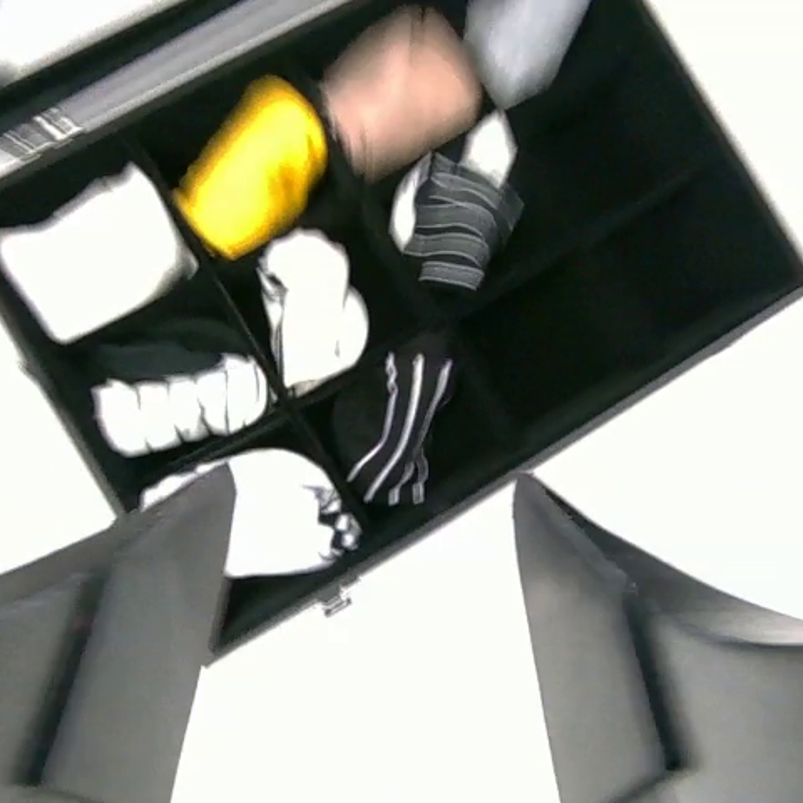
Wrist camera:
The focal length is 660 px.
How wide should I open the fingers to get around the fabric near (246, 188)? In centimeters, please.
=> 5.9 centimeters.
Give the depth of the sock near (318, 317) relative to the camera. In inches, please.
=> 12.9 inches.
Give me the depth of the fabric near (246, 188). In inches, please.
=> 12.8 inches.
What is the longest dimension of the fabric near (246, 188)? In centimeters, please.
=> 8.7 centimeters.
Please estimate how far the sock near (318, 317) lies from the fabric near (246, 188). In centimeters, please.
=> 7.4 centimeters.
